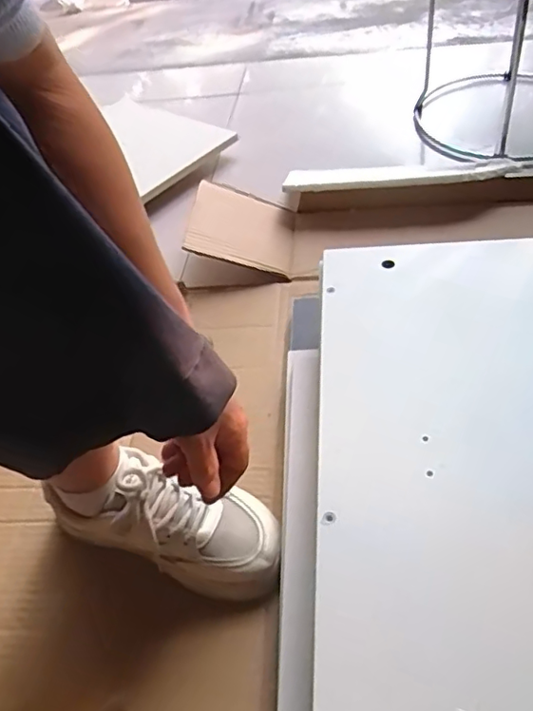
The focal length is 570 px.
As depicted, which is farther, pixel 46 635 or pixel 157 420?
pixel 46 635

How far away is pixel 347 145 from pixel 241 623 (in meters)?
0.883

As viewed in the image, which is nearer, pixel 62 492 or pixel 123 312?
pixel 123 312

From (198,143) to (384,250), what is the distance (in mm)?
631

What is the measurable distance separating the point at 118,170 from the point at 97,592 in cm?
42.1

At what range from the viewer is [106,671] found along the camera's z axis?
0.537 meters

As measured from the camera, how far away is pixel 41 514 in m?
0.638

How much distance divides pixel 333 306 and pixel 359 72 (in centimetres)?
90.8

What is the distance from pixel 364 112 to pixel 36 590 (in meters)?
1.046

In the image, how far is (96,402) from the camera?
0.374 meters

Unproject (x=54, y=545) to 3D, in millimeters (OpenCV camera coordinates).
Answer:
(-217, 194, 620)

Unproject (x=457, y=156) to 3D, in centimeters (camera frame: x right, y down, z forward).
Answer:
(35.1, -36.6, 100.3)

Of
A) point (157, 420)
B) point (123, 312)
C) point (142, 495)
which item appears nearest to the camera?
point (123, 312)

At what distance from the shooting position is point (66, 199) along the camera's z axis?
277 millimetres

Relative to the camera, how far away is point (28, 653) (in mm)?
554

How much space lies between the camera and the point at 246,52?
57.22 inches

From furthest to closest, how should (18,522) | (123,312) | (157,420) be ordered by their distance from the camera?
(18,522)
(157,420)
(123,312)

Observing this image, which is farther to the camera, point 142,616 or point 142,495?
point 142,616

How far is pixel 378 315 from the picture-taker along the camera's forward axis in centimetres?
60.4

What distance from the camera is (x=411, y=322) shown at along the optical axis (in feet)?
1.953

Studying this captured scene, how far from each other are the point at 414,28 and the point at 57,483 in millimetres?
1405

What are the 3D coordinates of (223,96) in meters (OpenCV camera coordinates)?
(-0.101, -0.613, 1.311)

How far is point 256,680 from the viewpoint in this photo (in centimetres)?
50.8
